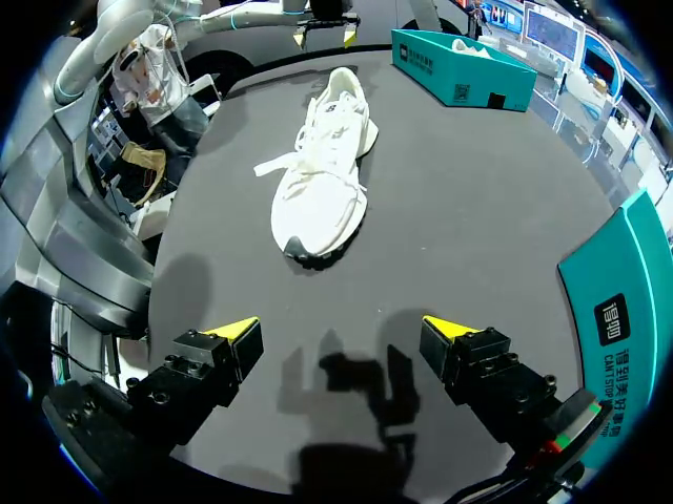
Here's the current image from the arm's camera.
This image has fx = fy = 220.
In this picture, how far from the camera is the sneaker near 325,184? Looks like 22.5 cm.
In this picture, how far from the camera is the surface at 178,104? Looks like 89.5 cm.
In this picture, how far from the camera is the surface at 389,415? Looks like 16.3 cm.
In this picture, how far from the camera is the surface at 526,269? Looks like 20.8 cm.
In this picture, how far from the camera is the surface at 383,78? Looks like 50.8 cm.
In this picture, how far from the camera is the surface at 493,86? Looks like 33.3 cm.
